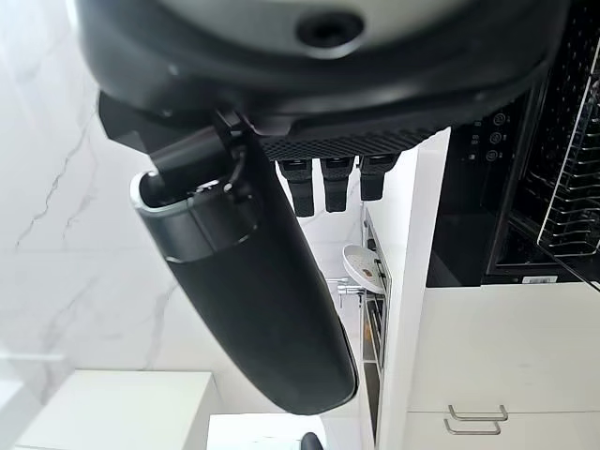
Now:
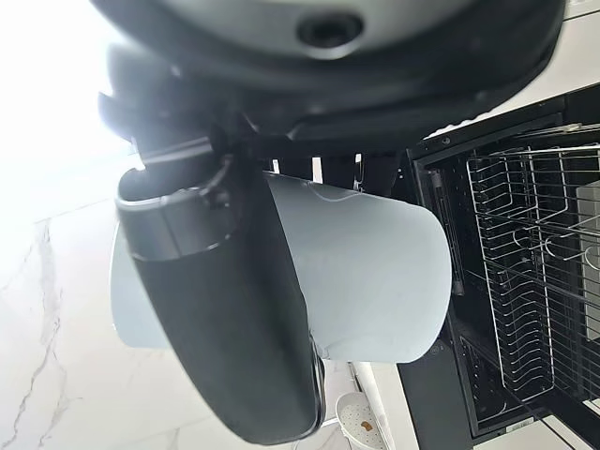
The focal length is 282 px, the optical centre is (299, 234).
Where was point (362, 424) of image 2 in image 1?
[363, 270]
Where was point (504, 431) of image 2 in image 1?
[520, 280]
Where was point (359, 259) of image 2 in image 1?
out of view
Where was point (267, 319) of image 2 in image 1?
moved
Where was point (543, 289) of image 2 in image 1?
out of view
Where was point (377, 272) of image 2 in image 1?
out of view
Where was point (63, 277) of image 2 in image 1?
hidden
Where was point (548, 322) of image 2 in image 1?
out of view
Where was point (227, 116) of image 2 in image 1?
on the gripper
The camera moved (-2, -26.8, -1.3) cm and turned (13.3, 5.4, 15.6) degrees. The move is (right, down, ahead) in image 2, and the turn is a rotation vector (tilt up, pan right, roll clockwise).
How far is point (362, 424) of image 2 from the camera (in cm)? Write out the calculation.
In image 1: (363, 270)
Lens distortion: small
Corrected for the turn = (363, 270) rotated by (-13.3, -5.4, -15.6) degrees = (355, 322)
Shift in y = 322 − 424 = -102 px
Pixels from centre = 322 − 234 = 88 px
Depth = (focal length × move down − pixels from centre × move ahead) ÷ shift = (282 × (-26.8) − 88 × (-1.3)) ÷ (-102) = (-7557.6 − (-114.4)) ÷ (-102) = -7443.2 ÷ (-102) = 73.0 cm
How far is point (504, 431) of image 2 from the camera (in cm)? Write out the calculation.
In image 1: (520, 280)
Lens distortion: small
Corrected for the turn = (520, 280) rotated by (-13.3, -5.4, -15.6) degrees = (500, 287)
Shift in y = 287 − 431 = -144 px
Pixels from centre = 287 − 234 = 53 px
Depth = (focal length × move down − pixels from centre × move ahead) ÷ shift = (282 × (-26.8) − 53 × (-1.3)) ÷ (-144) = (-7557.6 − (-68.9)) ÷ (-144) = -7488.7 ÷ (-144) = 52.0 cm
